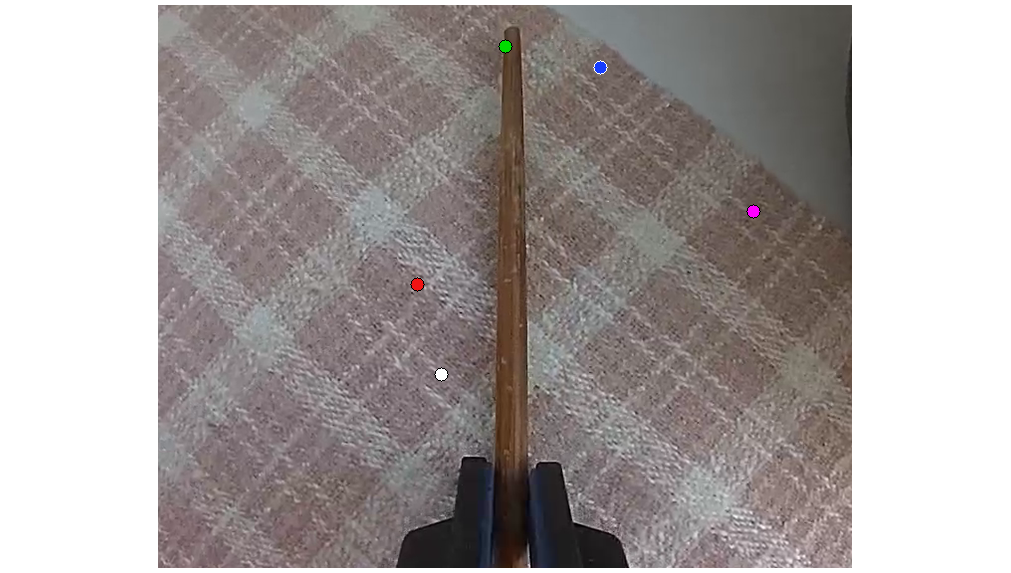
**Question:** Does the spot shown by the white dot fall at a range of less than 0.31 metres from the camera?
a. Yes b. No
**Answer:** a. Yes

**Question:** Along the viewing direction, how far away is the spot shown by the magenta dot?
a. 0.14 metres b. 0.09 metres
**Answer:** a. 0.14 metres

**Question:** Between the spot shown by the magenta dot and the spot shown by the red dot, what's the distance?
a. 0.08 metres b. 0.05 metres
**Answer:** a. 0.08 metres

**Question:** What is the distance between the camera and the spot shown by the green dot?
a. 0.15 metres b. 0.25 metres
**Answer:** a. 0.15 metres

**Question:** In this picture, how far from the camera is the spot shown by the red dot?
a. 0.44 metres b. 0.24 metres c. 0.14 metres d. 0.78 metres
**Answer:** c. 0.14 metres

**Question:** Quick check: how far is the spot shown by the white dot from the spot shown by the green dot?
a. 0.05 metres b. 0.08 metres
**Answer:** b. 0.08 metres

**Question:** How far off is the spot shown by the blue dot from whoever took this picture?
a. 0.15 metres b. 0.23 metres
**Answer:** a. 0.15 metres

